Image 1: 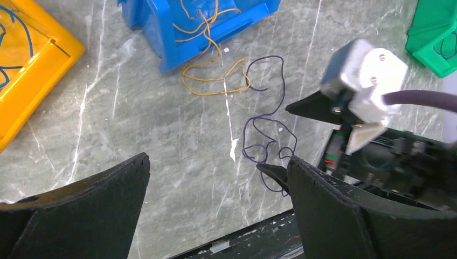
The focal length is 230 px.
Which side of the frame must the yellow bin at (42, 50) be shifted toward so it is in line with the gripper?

right

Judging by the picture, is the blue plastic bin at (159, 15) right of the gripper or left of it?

left

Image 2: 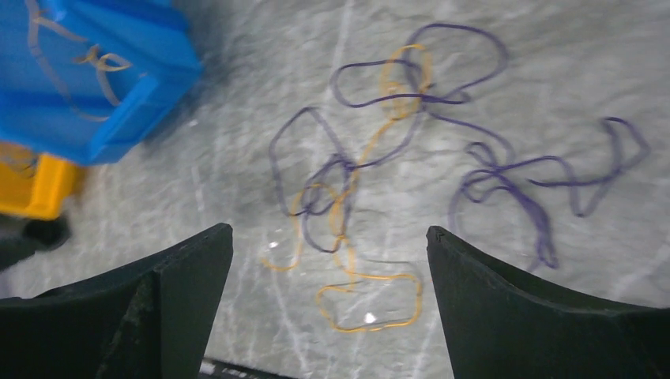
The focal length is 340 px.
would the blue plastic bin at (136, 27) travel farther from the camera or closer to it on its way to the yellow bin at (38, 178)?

farther

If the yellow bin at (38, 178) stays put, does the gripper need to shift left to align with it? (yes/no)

yes

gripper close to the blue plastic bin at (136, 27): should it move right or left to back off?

right

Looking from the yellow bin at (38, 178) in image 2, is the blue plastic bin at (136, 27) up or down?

up

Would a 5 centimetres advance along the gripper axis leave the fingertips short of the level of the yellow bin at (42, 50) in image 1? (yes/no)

yes

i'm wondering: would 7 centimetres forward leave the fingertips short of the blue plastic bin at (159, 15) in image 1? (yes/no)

yes

